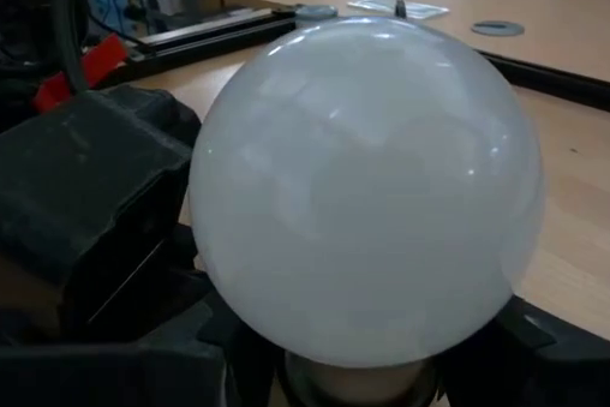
Operator: What gripper opening do I need for the bulb at x=366, y=201, in centimeters?
Robot: The true width of the bulb at x=366, y=201 is 5.7 centimetres.
Operator: Camera-to-bulb at x=366, y=201 range, in centimeters?
Robot: In camera coordinates, the bulb at x=366, y=201 has a depth of 5.5 centimetres.
